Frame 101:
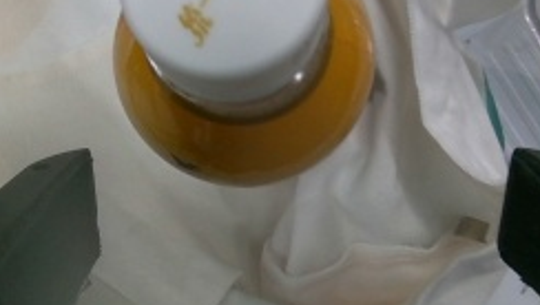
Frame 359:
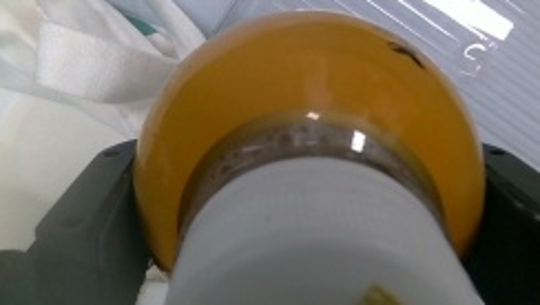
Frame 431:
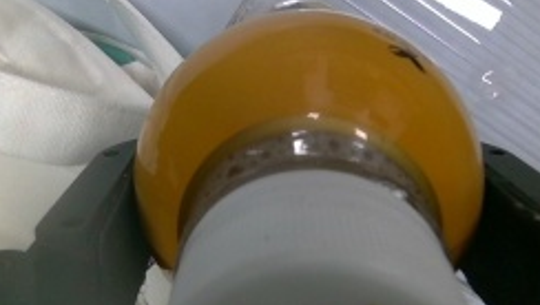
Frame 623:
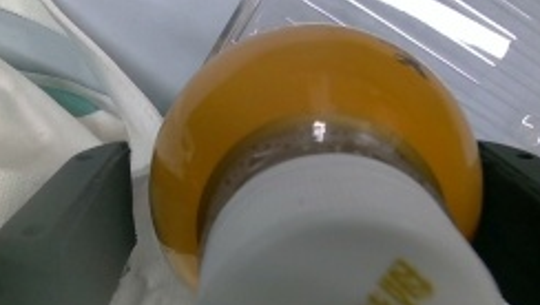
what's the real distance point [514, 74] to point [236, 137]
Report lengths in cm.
Approximately 17.2 cm
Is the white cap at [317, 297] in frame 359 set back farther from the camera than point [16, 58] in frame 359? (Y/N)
N
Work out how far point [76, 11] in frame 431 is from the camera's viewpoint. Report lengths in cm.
Approximately 24.4 cm
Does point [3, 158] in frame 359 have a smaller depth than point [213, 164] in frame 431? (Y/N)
N
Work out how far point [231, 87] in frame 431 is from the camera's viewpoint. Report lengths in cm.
Approximately 7.6 cm
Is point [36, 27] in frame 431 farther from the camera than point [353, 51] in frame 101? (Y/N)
Y
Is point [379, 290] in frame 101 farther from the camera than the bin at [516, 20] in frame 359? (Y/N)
N
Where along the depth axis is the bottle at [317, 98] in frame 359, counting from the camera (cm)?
Approximately 7.4 cm
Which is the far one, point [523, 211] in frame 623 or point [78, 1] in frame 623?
Point [78, 1] in frame 623
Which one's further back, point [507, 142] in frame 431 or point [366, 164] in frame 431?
Point [507, 142] in frame 431
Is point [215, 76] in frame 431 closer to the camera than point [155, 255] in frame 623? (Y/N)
Y
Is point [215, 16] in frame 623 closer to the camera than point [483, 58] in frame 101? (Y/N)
Y
